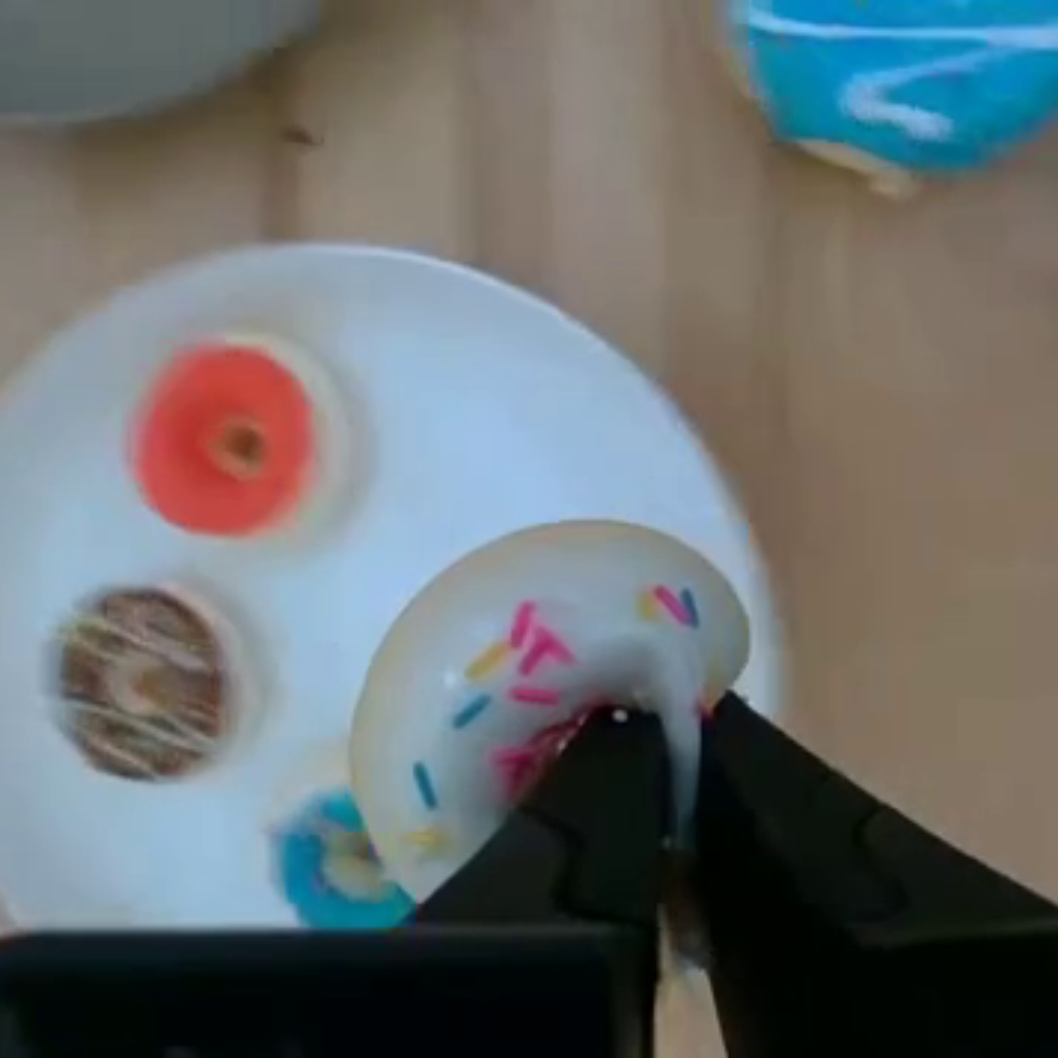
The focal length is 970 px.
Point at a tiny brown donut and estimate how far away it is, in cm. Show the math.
Location: (147, 687)
Endpoints: (145, 589), (145, 780)
Size in the image = 780 - 589 = 191 px
Physical size ≈ 4.5 cm
Distance from the camera = focal length * physical size / size in the image = 970 * 4.5 / 191 = 22.9 cm
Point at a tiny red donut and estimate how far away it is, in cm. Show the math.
Location: (224, 426)
Endpoints: (222, 340), (222, 533)
Size in the image = 533 - 340 = 193 px
Physical size ≈ 4.3 cm
Distance from the camera = focal length * physical size / size in the image = 970 * 4.3 / 193 = 21.6 cm
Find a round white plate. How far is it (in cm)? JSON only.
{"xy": [515, 429], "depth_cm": 22.7}
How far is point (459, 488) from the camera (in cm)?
23.0
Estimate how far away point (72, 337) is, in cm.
21.4
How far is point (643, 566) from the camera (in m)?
0.098
